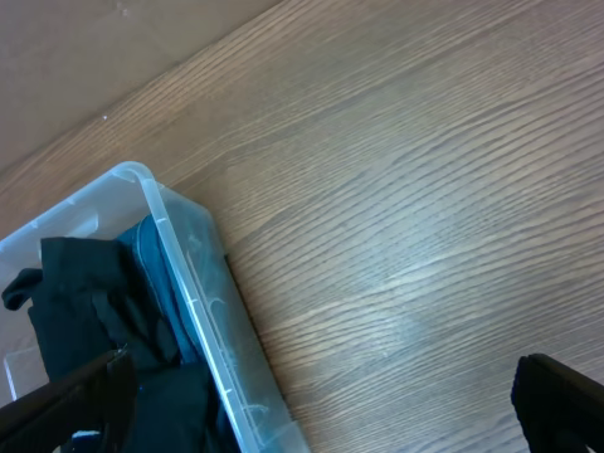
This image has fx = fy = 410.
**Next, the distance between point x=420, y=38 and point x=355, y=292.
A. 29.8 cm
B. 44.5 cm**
A

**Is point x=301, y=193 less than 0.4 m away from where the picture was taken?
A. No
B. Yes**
A

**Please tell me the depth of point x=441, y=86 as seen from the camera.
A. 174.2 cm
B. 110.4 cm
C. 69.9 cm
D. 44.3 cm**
D

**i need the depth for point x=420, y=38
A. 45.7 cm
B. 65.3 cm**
A

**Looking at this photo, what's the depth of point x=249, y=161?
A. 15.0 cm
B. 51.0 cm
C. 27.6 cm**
B

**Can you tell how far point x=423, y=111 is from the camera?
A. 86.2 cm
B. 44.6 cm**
B

